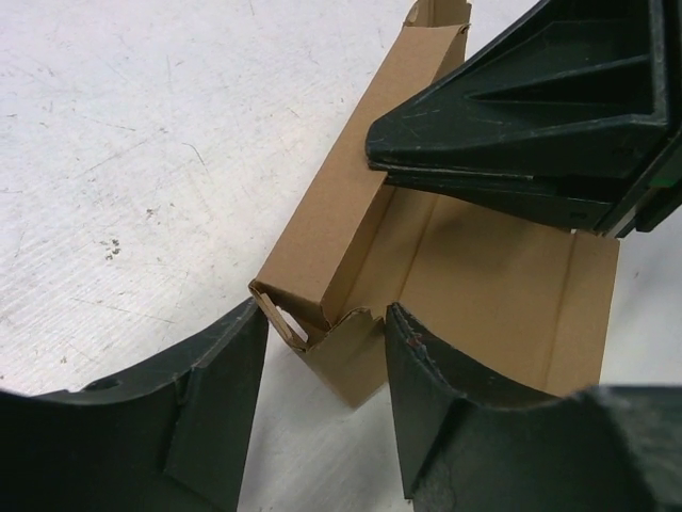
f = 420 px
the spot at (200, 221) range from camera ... 22 cm
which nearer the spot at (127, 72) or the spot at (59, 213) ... the spot at (59, 213)
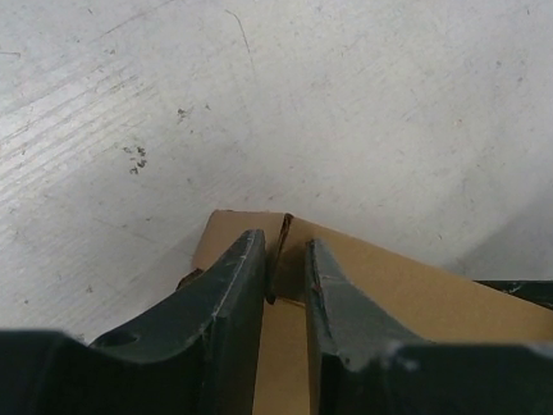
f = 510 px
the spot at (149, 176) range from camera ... 21 cm
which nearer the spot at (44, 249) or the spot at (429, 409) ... the spot at (429, 409)
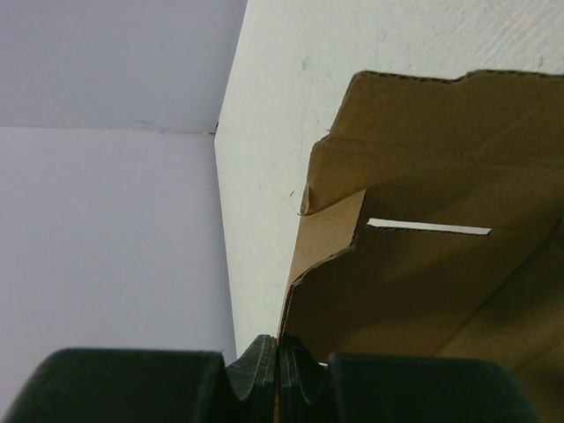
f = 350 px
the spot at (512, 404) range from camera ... 3 cm
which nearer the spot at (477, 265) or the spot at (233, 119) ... the spot at (477, 265)
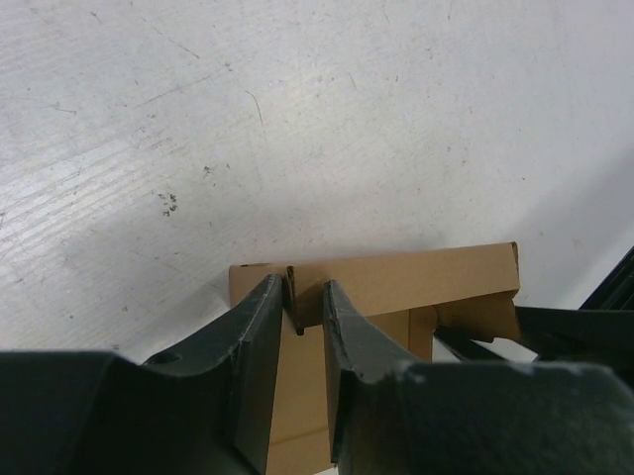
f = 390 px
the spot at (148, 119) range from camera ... 19 cm
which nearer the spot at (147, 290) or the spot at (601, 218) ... the spot at (147, 290)
